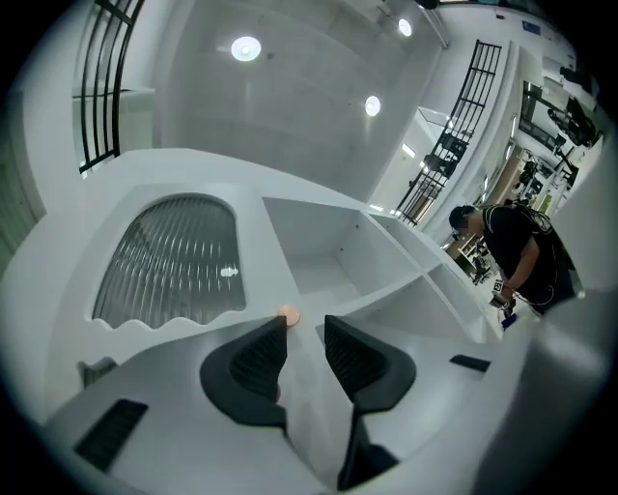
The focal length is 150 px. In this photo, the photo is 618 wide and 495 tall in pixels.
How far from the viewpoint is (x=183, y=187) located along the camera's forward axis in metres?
0.242

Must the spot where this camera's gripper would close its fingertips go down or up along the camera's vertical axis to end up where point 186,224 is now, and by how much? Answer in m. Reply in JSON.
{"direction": "up", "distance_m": 0.086}

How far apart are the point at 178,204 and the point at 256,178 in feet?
3.359

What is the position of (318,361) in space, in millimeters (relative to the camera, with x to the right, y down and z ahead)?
(9, 107, 114)

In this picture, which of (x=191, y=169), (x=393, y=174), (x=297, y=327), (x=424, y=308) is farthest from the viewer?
(x=393, y=174)

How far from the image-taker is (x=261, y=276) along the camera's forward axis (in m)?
0.164

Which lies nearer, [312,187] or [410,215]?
[312,187]

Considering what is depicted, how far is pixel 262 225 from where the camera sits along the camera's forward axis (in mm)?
236

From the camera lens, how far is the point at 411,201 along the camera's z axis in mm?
3828

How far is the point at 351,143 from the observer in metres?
4.044

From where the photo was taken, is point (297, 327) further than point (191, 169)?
No

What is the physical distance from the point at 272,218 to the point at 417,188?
5016mm

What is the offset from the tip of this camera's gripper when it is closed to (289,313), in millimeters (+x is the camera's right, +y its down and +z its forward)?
(-27, 15, 28)

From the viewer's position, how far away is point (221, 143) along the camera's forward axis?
2.936m

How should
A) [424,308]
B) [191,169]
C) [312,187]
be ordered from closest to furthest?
[424,308] < [191,169] < [312,187]

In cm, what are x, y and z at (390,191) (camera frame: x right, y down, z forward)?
(349.5, -229.2, 552.3)

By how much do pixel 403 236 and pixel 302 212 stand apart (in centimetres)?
53.5

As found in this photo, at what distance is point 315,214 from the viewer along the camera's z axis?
0.460 metres

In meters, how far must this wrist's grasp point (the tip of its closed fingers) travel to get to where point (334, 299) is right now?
0.414

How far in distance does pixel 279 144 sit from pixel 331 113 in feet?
5.739

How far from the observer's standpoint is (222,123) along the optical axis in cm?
261.3

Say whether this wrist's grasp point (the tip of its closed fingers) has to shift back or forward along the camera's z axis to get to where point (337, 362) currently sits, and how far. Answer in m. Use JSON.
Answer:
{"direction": "back", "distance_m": 0.020}

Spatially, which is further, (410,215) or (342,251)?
(410,215)

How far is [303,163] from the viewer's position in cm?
420.8

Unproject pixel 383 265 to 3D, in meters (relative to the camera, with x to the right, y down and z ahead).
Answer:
(0.262, 0.069, 0.471)

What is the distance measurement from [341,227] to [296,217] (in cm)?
20.8

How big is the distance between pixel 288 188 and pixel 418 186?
4.505 metres
